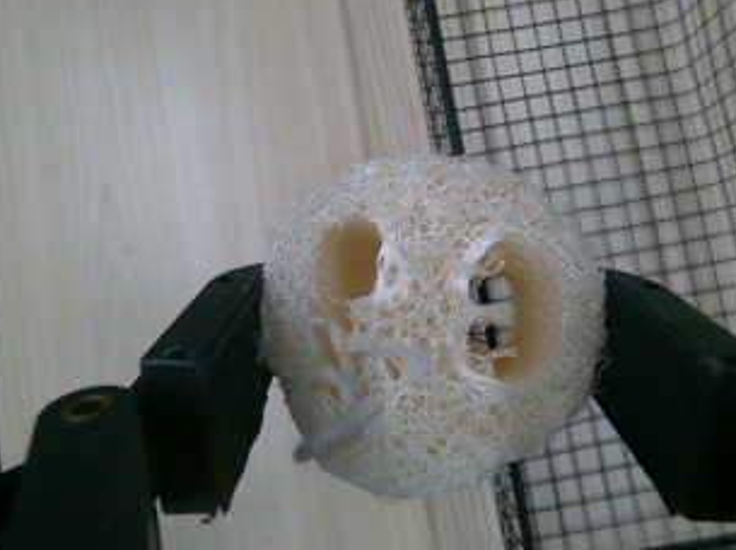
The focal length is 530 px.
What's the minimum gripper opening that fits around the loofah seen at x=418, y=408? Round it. 6 cm
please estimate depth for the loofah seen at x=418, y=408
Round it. 8 cm
